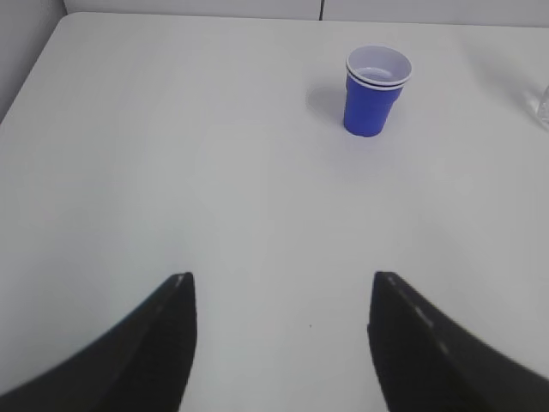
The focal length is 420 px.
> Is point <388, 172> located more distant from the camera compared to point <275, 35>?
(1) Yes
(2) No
(2)
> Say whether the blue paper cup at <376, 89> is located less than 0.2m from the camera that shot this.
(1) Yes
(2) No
(2)
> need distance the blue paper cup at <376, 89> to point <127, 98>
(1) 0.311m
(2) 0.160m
(1)
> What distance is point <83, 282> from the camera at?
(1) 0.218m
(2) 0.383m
(2)
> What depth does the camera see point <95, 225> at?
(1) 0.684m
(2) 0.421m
(2)
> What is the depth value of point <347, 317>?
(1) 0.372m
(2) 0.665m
(1)
